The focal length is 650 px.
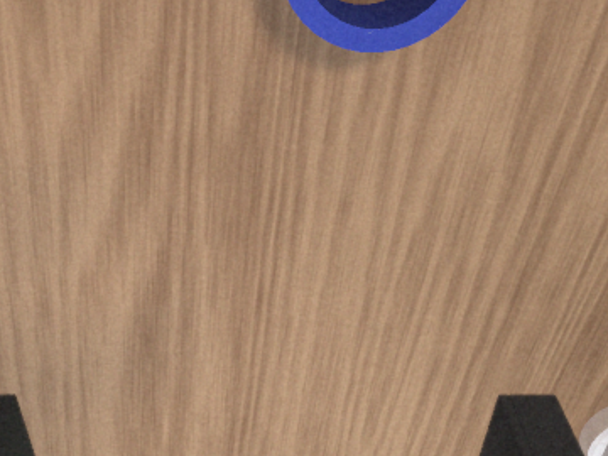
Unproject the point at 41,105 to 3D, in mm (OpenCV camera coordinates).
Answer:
(-165, -77, 395)

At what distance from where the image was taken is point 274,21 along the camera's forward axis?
1.231 ft

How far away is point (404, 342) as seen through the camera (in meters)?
0.521

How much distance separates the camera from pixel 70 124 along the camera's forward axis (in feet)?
1.321

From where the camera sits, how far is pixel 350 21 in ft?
1.111

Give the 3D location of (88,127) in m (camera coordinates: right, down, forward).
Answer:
(-0.138, -0.064, 0.405)

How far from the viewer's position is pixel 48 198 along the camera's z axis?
1.417 feet

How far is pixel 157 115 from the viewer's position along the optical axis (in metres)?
0.403

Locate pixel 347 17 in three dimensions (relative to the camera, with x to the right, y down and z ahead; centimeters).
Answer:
(2.2, -11.1, 34.2)

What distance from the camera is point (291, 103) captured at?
1.327 ft

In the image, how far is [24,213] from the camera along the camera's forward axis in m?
0.437

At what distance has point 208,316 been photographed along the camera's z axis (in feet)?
1.631
